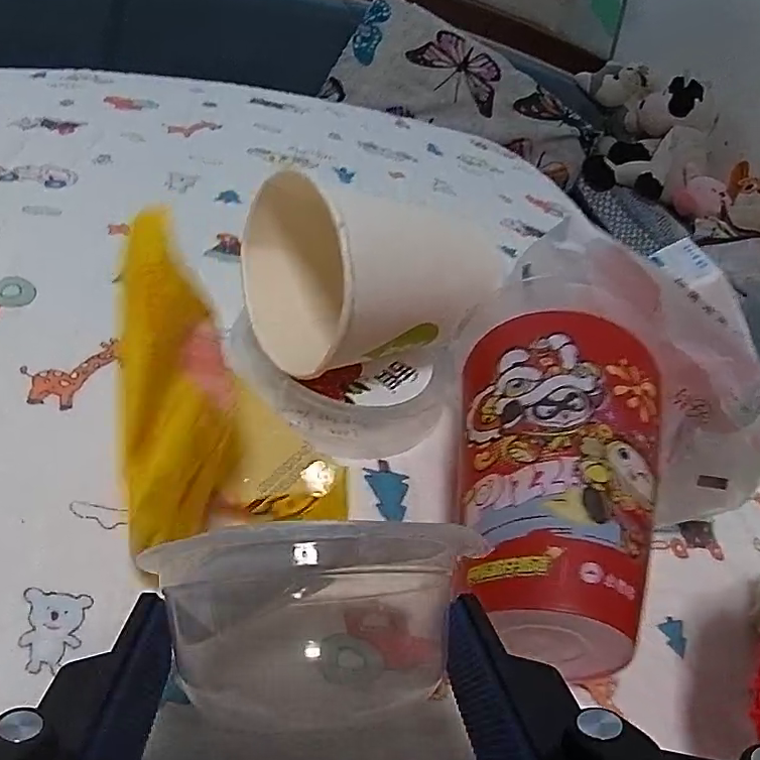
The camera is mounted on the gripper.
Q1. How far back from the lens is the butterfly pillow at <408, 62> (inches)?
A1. ~41.2 inches

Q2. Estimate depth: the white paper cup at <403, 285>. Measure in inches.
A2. ~7.9 inches

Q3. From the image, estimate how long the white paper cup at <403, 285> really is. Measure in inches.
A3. ~3.5 inches

